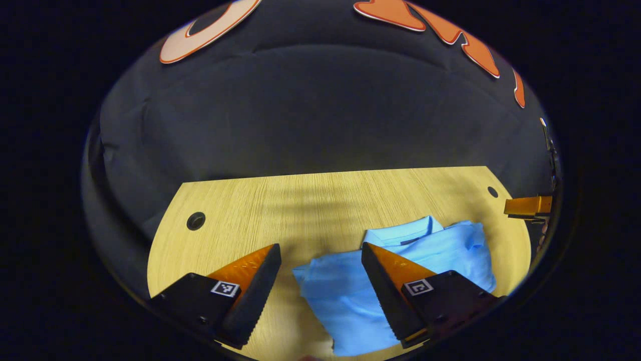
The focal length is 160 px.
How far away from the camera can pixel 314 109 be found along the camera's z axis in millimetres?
252

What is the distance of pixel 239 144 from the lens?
30.1 cm

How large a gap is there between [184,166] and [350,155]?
45.2cm

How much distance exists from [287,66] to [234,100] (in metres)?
0.114

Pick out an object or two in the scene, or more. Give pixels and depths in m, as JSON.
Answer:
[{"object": "pale wooden desk", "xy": [280, 210], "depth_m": 0.310}, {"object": "light blue collared cloth shirt", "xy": [350, 286], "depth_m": 0.185}]

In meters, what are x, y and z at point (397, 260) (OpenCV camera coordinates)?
(0.062, 0.070, 0.103)

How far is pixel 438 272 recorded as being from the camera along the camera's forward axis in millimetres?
174

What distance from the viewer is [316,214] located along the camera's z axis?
0.302 metres

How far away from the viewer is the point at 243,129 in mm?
273

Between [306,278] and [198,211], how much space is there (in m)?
0.305

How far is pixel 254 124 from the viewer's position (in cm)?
26.8

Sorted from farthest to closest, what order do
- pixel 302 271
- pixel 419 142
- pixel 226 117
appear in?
1. pixel 419 142
2. pixel 226 117
3. pixel 302 271

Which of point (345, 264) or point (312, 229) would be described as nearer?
point (345, 264)

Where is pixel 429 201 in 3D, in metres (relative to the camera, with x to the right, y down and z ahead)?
(0.255, 0.049, 0.307)

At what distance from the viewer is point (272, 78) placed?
19.9 centimetres

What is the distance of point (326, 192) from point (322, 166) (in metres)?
0.073

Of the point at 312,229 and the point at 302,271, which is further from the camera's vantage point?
the point at 312,229

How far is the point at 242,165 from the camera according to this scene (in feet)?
1.152
